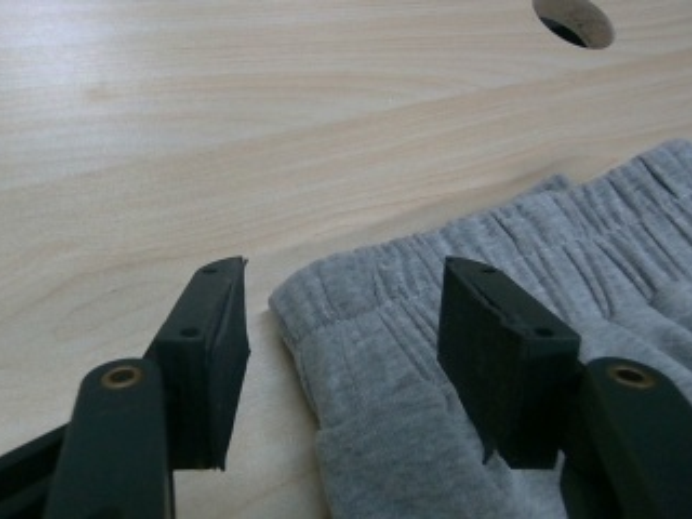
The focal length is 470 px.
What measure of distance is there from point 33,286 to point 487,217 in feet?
0.51

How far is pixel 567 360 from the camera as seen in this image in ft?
0.23

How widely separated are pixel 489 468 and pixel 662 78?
0.27 meters

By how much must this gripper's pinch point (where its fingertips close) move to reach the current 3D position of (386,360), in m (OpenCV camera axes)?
(0.010, 0.019, 0.011)

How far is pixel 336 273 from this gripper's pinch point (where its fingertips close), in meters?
0.03

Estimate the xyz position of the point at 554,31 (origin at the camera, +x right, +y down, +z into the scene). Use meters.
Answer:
(0.119, -0.131, 0.279)

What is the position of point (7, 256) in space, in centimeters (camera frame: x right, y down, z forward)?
(-9.9, -0.1, 13.0)

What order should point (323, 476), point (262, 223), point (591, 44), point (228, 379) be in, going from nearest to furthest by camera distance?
point (228, 379), point (323, 476), point (262, 223), point (591, 44)

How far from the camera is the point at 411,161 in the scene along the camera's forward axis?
0.19 m

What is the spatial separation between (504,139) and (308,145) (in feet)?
0.30

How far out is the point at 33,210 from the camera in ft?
0.45

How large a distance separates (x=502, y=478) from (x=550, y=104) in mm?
190

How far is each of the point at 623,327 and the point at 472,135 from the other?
0.10 meters

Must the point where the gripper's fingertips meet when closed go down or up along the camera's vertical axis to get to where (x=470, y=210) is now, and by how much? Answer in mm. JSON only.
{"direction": "up", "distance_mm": 27}

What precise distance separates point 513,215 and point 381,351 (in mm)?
88

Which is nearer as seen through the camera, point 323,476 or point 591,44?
point 323,476

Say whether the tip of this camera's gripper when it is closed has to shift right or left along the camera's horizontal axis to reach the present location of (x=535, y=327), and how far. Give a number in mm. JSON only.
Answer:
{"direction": "right", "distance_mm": 28}

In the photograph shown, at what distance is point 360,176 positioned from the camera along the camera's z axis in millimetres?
181

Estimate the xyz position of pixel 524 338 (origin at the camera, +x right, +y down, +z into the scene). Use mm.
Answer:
(26, 11, 70)

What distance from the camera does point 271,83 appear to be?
0.19 metres

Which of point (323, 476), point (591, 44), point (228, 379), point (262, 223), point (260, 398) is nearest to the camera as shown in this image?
point (228, 379)

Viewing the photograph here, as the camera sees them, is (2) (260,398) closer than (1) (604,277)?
Yes

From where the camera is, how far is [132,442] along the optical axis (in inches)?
2.09

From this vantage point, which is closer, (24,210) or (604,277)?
(24,210)

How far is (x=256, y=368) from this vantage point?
13.7cm

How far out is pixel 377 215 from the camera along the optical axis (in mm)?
175

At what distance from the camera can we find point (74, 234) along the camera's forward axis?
0.14 meters
